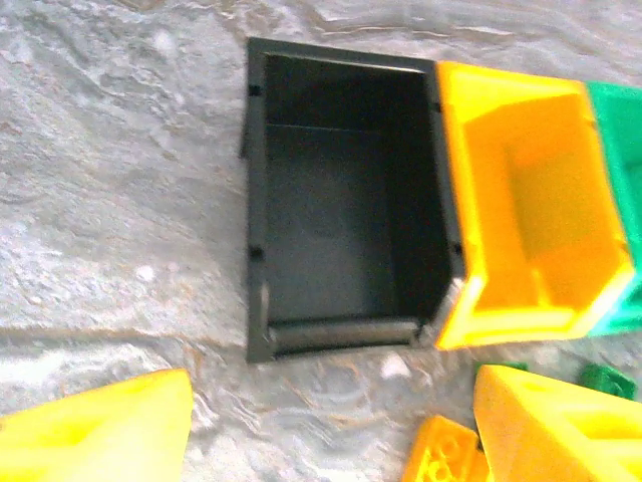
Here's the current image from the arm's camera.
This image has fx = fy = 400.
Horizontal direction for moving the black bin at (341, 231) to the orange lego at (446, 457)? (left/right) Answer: right
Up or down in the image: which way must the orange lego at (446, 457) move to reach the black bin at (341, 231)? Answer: up
